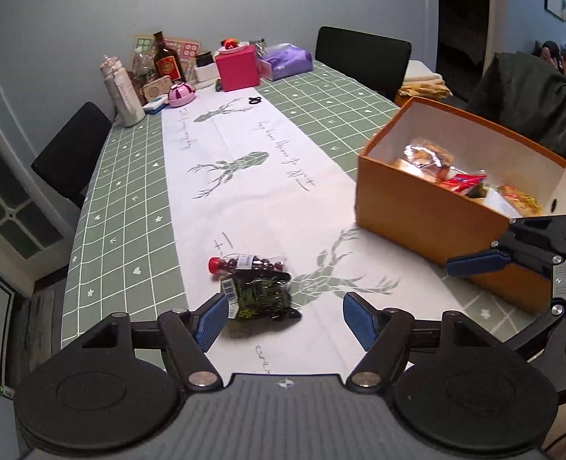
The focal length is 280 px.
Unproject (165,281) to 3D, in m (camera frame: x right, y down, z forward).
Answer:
(-0.165, 0.071, 0.358)

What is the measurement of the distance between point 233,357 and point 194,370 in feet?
0.791

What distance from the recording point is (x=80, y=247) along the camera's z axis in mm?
428

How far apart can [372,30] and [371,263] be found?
4.076 feet

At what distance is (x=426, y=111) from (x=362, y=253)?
26.1cm

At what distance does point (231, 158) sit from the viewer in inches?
20.43

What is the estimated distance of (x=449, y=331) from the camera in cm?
7.5

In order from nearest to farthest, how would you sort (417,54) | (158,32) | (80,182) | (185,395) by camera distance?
1. (185,395)
2. (80,182)
3. (158,32)
4. (417,54)

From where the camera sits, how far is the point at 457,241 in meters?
0.266

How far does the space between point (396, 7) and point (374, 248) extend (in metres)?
1.325

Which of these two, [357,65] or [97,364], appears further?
[357,65]

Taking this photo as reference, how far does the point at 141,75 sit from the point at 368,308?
1108 millimetres

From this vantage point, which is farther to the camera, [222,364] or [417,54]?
[417,54]

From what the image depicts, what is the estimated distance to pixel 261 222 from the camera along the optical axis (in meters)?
0.400

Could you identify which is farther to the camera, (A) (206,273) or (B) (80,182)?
(B) (80,182)

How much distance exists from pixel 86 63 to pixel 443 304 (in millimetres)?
1270

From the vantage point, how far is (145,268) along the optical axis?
37.8cm

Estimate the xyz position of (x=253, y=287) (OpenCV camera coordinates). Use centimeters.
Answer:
(-3.4, 6.4, 30.4)

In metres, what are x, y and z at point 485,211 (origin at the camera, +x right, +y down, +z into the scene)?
(0.195, -0.019, 0.216)

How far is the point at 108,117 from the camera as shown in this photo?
0.888 metres

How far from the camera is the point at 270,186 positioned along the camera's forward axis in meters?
0.448

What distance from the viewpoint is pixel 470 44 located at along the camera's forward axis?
79.48 inches

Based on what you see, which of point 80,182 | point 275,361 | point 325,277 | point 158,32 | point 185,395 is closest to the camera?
point 185,395
